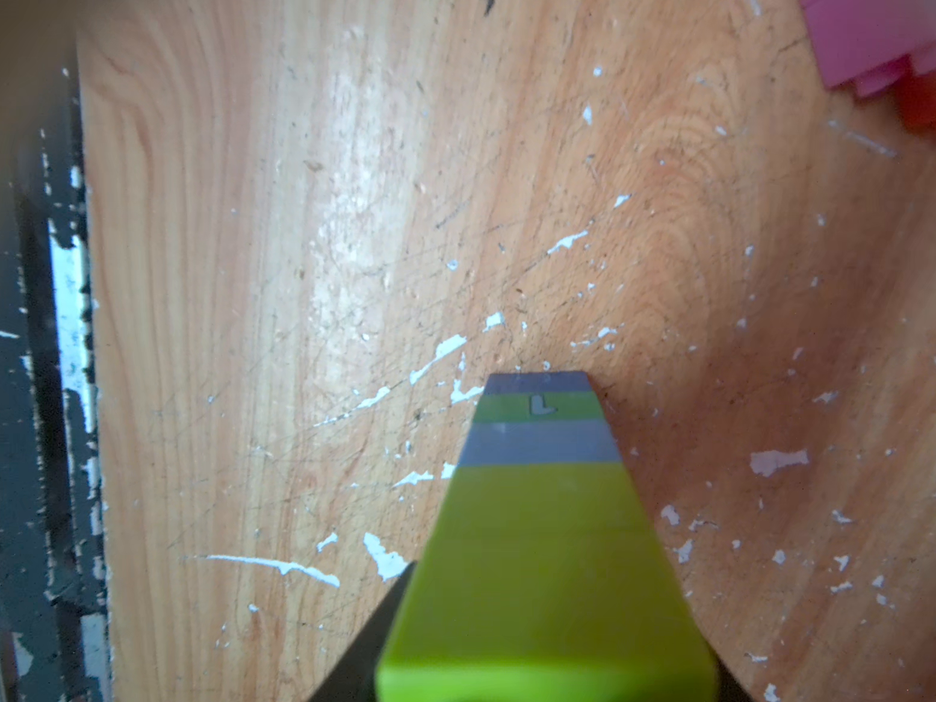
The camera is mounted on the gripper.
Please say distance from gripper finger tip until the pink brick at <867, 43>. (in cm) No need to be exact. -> 14 centimeters
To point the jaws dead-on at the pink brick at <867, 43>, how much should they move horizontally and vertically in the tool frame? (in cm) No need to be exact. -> 8 centimeters right, 11 centimeters up
